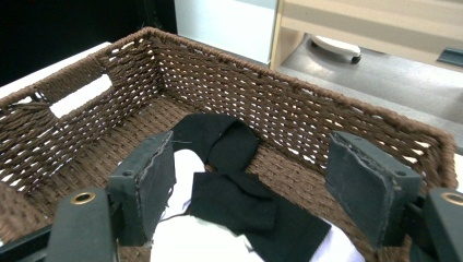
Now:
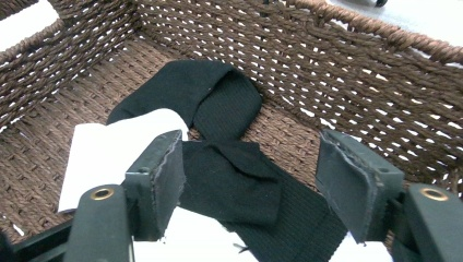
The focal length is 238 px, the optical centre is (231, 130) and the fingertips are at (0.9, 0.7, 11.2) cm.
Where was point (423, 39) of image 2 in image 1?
[356, 102]
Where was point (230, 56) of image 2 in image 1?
[234, 110]
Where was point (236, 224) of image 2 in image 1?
[244, 231]
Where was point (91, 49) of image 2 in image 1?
[128, 106]
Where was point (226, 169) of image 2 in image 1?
[235, 191]
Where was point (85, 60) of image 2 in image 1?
[123, 114]
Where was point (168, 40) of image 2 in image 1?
[184, 98]
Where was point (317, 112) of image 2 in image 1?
[300, 151]
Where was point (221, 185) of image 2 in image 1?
[232, 202]
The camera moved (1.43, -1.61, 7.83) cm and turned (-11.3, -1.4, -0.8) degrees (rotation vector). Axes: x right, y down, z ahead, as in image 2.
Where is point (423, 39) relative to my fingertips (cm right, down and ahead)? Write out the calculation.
In image 1: (356, 102)
Lens distortion: small
Without the rotation = (356, 102) rotated by (11.3, 1.4, 0.8) degrees = (370, 54)
Shift in x = 370 - 423 = -53 px
Pixels from centre = 370 - 231 = 139 px
Depth = (focal length * move right - pixels from centre * move ahead) / shift = (238 * 1.43 - 139 * 7.83) / (-53) = (340.34 - 1088.37) / (-53) = -748.03 / (-53) = 14.1 cm
Right of the camera ~ 11.5 cm
Down from the camera ~ -5.5 cm
Offset = (right, down, depth) - fingertips = (11.5, -5.5, 14.1) - (0.9, 0.7, 11.2) = (10.6, -6.2, 2.9) cm
If I closed now, would that point be between the fingertips? no
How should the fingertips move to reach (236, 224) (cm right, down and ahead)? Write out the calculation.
In image 1: (244, 231)
Lens distortion: small
Without the rotation = (244, 231) rotated by (11.3, 1.4, 0.8) degrees = (248, 180)
Shift in y = 180 - 224 = -44 px
Pixels from centre = 180 - 130 = 50 px
Depth = (focal length * move down - pixels from centre * move ahead) / shift = (238 * (-1.61) - 50 * 7.83) / (-44) = (-383.18 - 391.5) / (-44) = -774.68 / (-44) = 17.6 cm
Right of the camera = (x - centre x) * depth / focal length = (236 - 231) * 17.6 / 238 = 0.4 cm
Down from the camera = (y - centre y) * depth / focal length = (224 - 130) * 17.6 / 238 = 7.0 cm
Offset = (right, down, depth) - fingertips = (0.4, 7.0, 17.6) - (0.9, 0.7, 11.2) = (-0.5, 6.3, 6.4) cm
If I closed now, would that point be between the fingertips? no
